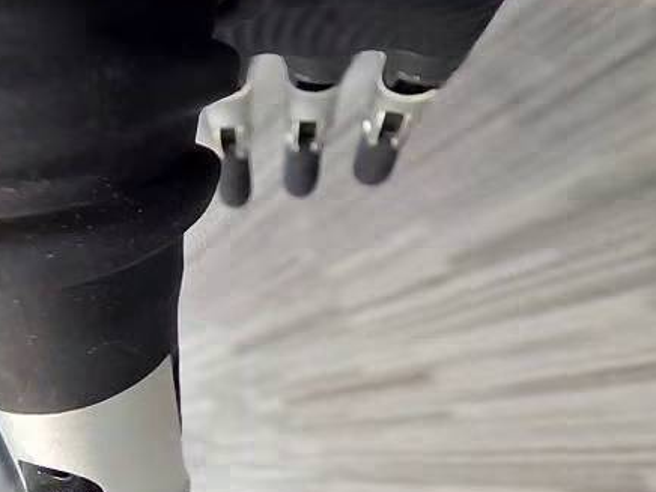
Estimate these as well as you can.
With pixel column 531, row 118 as zero, what's the depth of pixel column 387, row 265? About 0.183 m
I'd like to know which is nearer the camera: pixel column 304, row 468 or pixel column 426, row 41. Pixel column 426, row 41
How far is pixel column 516, row 420 from me, looking through this camera? About 0.639 m
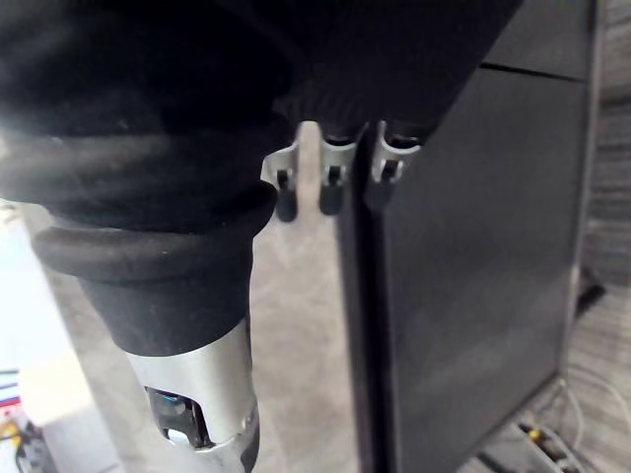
I'd like to know which is nearer the camera: pixel column 30, row 88 or pixel column 597, row 216. Pixel column 30, row 88
How far is pixel column 184, row 375 from me, looking through this camera? About 0.064 m
